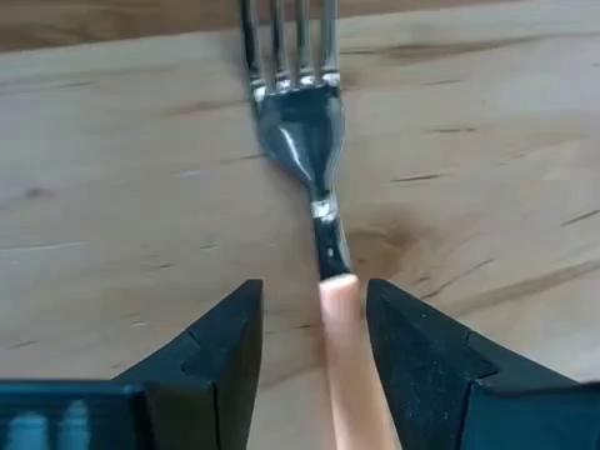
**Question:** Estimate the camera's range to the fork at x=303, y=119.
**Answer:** 102 millimeters

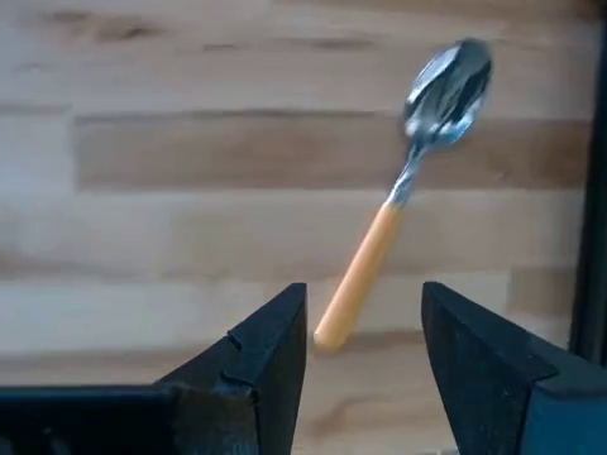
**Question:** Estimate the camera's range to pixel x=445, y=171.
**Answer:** 248 millimeters

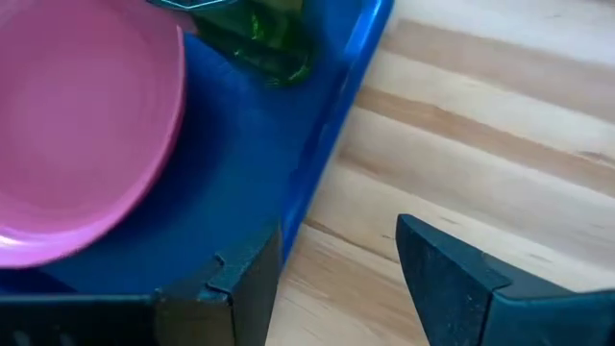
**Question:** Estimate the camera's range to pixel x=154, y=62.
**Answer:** 229 millimeters

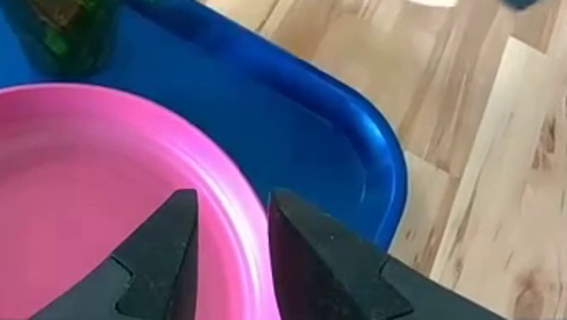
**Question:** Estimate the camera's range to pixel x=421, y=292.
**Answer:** 71 millimeters

